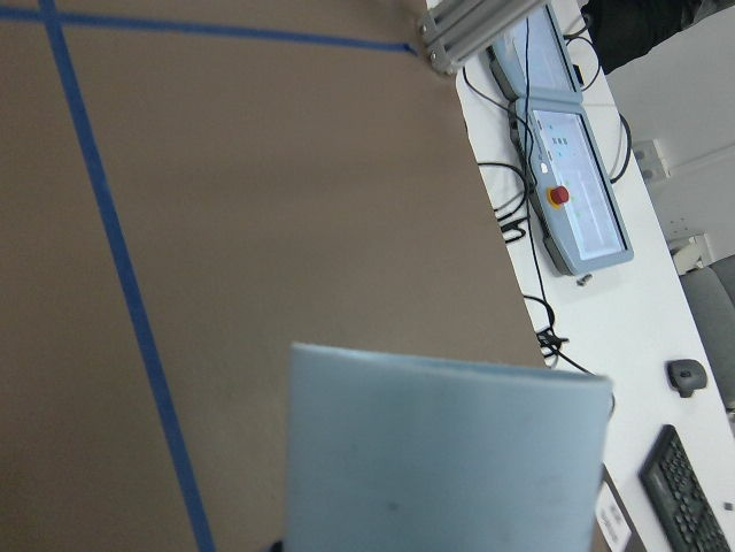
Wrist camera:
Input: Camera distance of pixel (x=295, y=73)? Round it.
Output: I'd say 47 cm.
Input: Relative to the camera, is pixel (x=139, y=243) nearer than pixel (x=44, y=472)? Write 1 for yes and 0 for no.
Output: 0
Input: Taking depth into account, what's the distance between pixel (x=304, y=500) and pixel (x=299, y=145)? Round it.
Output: That's roughly 38 cm.
